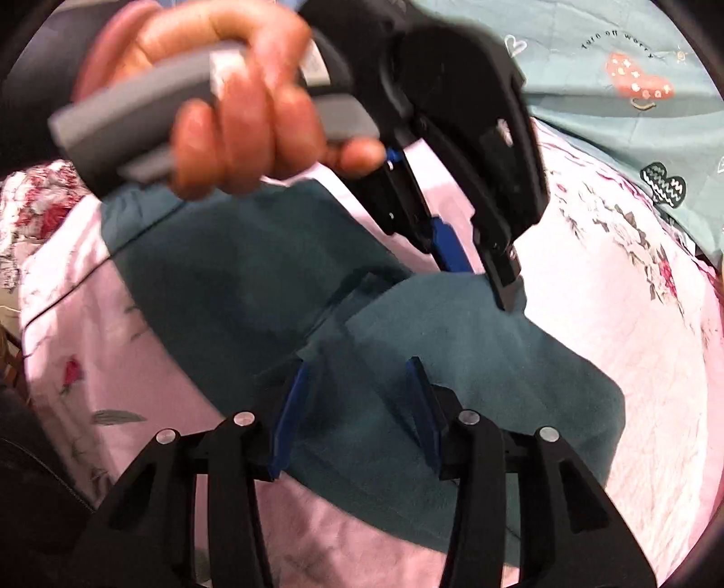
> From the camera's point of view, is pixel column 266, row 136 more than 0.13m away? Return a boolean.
False
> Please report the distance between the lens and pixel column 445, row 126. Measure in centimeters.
9.2cm
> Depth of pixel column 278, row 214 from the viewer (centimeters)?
20.1cm
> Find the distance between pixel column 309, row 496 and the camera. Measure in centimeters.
10.7cm
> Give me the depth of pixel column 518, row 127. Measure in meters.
0.072m
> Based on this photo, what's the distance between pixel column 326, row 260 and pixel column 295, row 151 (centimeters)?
11.0cm
